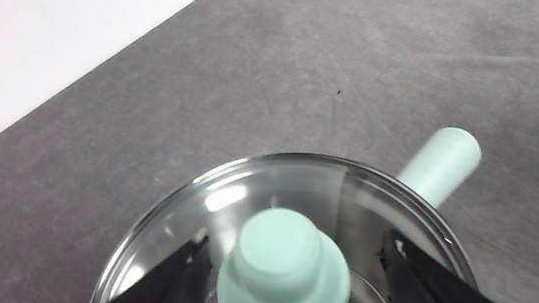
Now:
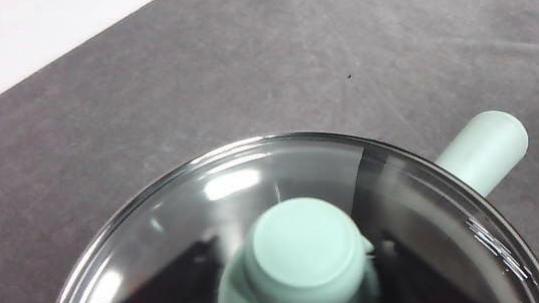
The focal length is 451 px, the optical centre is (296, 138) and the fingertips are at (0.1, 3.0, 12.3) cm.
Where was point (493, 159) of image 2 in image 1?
[449, 170]
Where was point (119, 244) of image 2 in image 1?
[139, 248]
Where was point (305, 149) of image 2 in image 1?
[287, 166]
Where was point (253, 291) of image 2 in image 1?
[241, 278]
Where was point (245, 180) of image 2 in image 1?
[239, 194]
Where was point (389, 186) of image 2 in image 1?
[356, 195]
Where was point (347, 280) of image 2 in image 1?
[308, 268]
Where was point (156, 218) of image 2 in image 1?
[168, 226]
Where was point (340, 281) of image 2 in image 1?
[303, 269]
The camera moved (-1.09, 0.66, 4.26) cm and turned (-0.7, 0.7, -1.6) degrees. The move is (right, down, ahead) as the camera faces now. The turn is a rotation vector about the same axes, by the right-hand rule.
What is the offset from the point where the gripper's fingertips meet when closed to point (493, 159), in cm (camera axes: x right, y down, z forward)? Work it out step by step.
Match in image 1: (449, 170)
Lens distortion: small
Without the rotation = (449, 170) rotated by (0.7, -0.7, 1.6) degrees = (442, 169)
Disparity in x = 442 − 493 = -51 px
Pixels from centre = 442 − 296 = 146 px
Depth = (focal length × move right − pixels from centre × move ahead) / disparity = (451 × (-1.09) − 146 × 4.26) / (-51) = (-491.59 − 621.96) / (-51) = -1113.55 / (-51) = 21.8 cm
Right of the camera = (x − centre x) × depth / focal length = (493 − 296) × 21.8 / 451 = 9.5 cm
Down from the camera = (y − centre y) × depth / focal length = (159 − 138) × 21.8 / 451 = 1.0 cm
Offset = (right, down, depth) − fingertips = (9.5, 1.0, 21.8) − (0.1, 3.0, 12.3) = (9.4, -2.0, 9.5) cm
Between the fingers? no
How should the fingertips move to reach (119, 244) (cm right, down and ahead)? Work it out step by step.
Match in image 1: (139, 248)
Lens distortion: small, but the shift is too small to rely on once the turn is undone
Estimated depth ≈ 15.7 cm
Right of the camera = (x − centre x) × depth / focal length = (119 − 296) × 15.7 / 451 = -6.2 cm
Down from the camera = (y − centre y) × depth / focal length = (244 − 138) × 15.7 / 451 = 3.7 cm
Offset = (right, down, depth) − fingertips = (-6.2, 3.7, 15.7) − (0.1, 3.0, 12.3) = (-6.3, 0.7, 3.4) cm
Between the fingers? no
